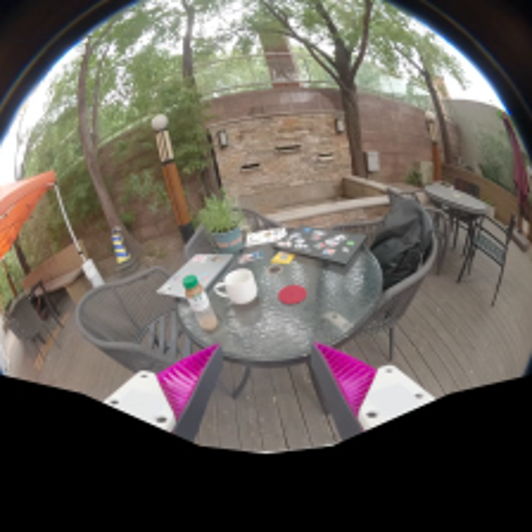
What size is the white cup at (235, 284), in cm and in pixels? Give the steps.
Real span ~ 11.5 cm
Endpoints: (227, 276), (251, 300)
Span in the image = sqrt((251 - 227)**2 + (300 - 276)**2) = 34 px
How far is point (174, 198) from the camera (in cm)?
260.0
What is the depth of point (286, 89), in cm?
290.8
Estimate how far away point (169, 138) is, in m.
2.260
